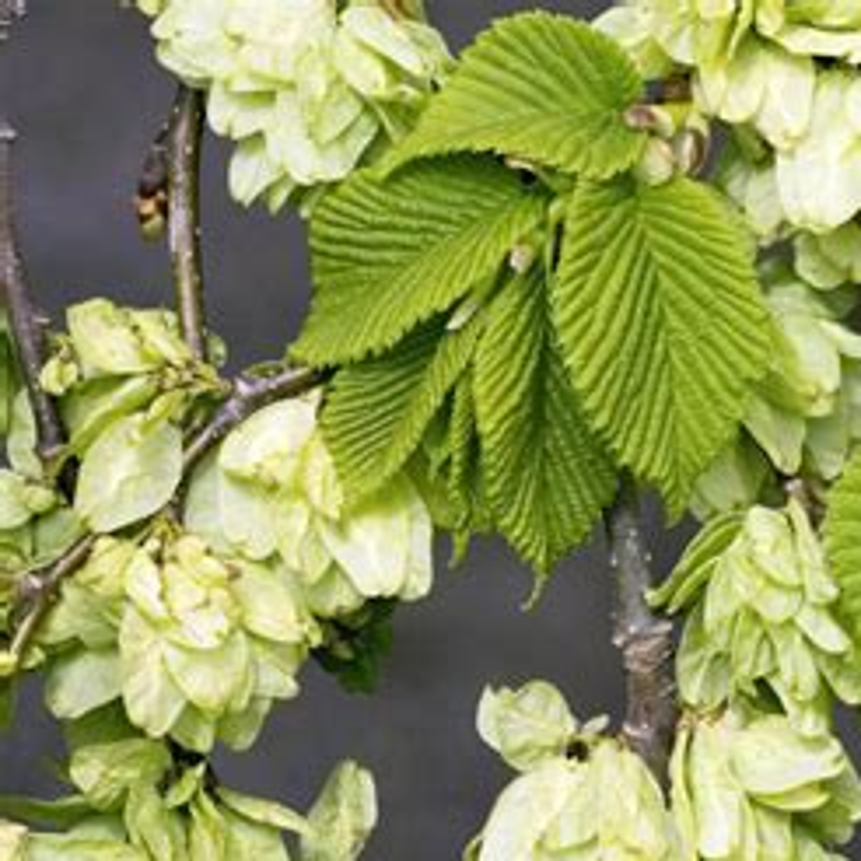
how far is the cluster of leaves located at (533,302) from the thin twig located at (642,638) in real life
No need to be exact. Tell me briefly.
=> 0.05m
Estimate how far the spot at (26,365) lies from the spot at (663,631) in the physical scene. No need to be exact. Answer in a sentence.
=> The distance is about 0.10m.
Can you estimate how far the spot at (57,463) is from the spot at (670,267)? No need to be exact. Tell me briefly.
=> Around 0.09m.
Along the viewing direction, how far away is the thin twig located at (642,638)? No need to be exact. Tell me briefly.
=> Looks like 0.52m.
How far is the spot at (670,267) from where the picture was taken? No need to be exact. Tell me briefly.
=> Around 0.50m.
Estimate how far from the lens the cluster of leaves located at (533,302) is. No need to be exact. Tell me briefly.
=> Somewhere near 0.51m.
